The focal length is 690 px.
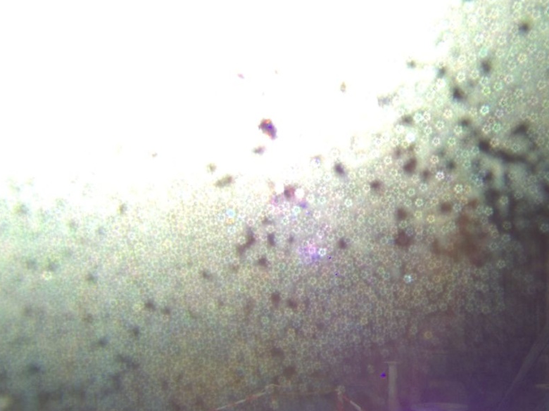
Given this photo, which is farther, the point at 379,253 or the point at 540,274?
the point at 379,253

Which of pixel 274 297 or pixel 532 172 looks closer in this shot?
pixel 532 172

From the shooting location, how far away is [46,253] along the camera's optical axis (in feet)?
39.1

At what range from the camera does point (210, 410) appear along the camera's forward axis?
22.7 ft

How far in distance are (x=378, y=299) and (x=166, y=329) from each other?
12.9m

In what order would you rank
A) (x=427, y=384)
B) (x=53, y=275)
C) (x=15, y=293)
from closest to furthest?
(x=427, y=384), (x=15, y=293), (x=53, y=275)

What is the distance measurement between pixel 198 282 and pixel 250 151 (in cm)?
284

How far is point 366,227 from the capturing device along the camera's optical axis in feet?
70.0

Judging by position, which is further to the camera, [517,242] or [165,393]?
[517,242]

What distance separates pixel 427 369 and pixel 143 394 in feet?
16.2

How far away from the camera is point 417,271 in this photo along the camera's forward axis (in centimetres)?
1997

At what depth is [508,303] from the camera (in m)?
18.2

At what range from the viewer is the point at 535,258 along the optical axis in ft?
58.8

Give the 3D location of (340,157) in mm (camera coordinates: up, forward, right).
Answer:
(995, 14951, 1433)

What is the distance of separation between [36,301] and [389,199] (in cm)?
923

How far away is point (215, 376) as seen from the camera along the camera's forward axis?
281 inches

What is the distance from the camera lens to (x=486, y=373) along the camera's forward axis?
10.3 metres

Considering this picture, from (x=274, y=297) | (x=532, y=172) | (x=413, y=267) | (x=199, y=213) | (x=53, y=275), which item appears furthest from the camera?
(x=199, y=213)

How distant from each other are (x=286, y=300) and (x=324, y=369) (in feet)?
26.1

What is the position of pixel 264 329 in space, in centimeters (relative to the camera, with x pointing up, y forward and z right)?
(-216, 1247, -16)

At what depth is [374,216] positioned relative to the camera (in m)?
19.8

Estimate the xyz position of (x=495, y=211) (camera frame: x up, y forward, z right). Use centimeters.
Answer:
(-14, 1794, 584)

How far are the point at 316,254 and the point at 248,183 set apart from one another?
19.4ft
